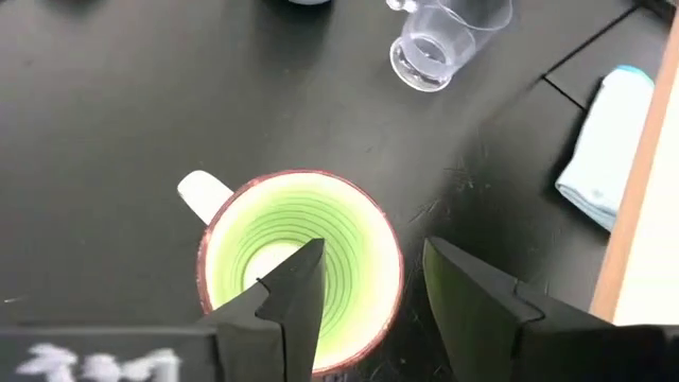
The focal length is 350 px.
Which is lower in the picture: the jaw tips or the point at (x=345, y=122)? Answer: In the picture, the jaw tips appear lower than the point at (x=345, y=122).
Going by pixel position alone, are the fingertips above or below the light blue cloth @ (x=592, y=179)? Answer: In the camera image, the fingertips are below the light blue cloth @ (x=592, y=179).
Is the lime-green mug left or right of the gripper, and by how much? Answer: About 3.3cm to the left, I think.
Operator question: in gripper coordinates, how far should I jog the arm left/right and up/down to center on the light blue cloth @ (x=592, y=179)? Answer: Shift 23.2cm to the right and 4.8cm down.
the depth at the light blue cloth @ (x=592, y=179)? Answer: It's about 33.1cm away.
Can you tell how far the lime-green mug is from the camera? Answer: Approximately 16.7cm.
